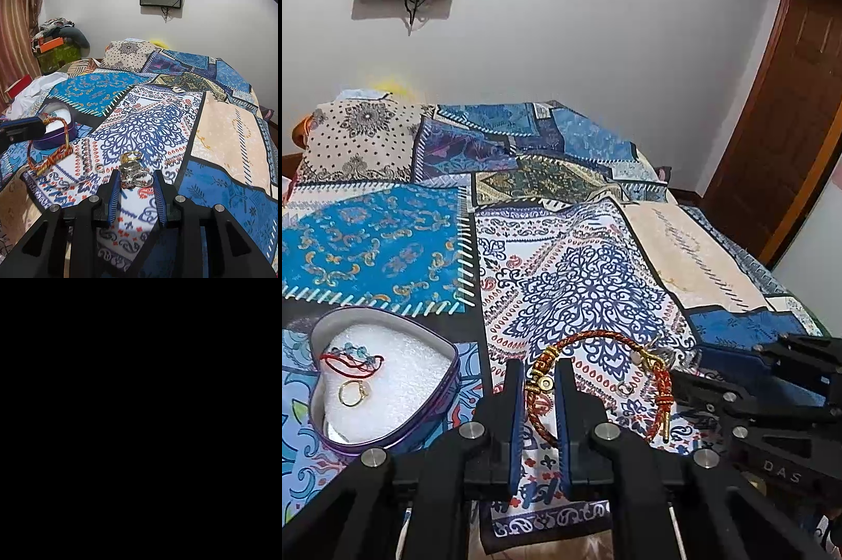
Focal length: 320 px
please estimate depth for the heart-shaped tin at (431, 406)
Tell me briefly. Roughly 15.6 centimeters.
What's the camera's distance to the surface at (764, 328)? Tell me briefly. It's 26.3 centimeters away.
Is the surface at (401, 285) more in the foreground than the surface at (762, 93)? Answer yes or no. Yes.
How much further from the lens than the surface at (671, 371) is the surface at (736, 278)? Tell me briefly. About 16.5 centimeters further away.
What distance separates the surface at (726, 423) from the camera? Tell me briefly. It's roughly 12.5 centimeters from the lens.
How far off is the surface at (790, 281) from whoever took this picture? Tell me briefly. It's roughly 107.8 centimeters from the lens.
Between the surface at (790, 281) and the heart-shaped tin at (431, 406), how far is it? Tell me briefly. Around 137.9 centimeters, point to point.
